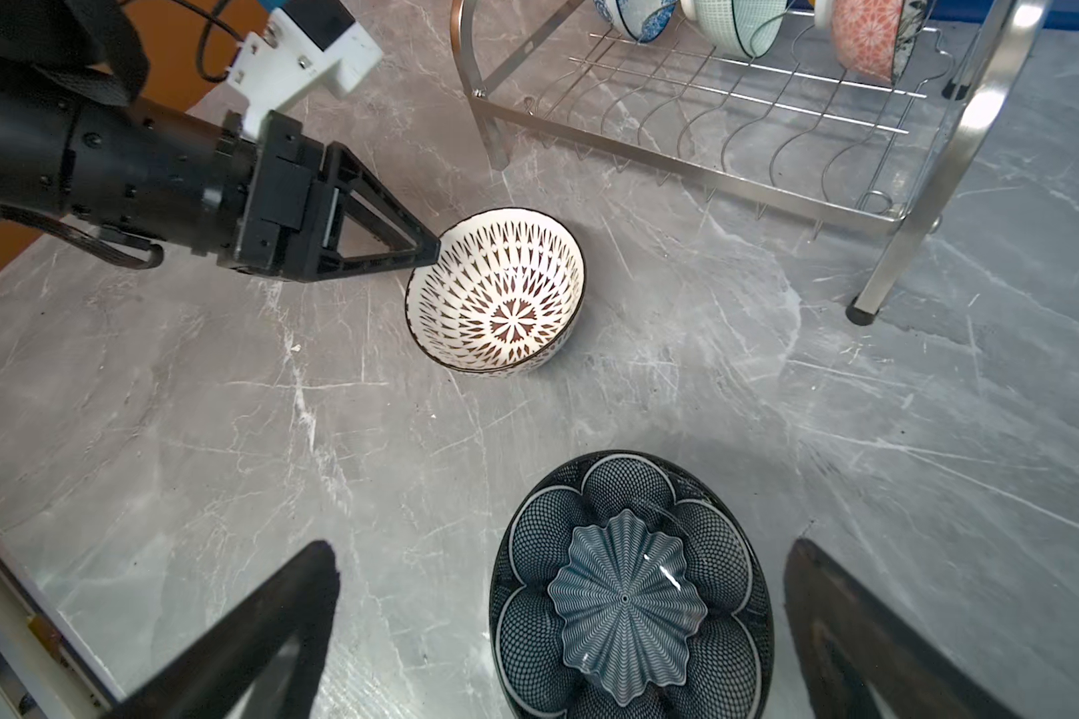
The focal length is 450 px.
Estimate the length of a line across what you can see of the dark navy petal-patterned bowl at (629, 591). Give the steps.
Actual size ~ 11.5 cm
Edges: (491, 584), (765, 584)
Size in pixels = 765 - 491 = 274 px
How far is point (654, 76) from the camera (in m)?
0.444
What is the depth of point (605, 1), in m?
0.371
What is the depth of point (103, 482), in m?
0.324
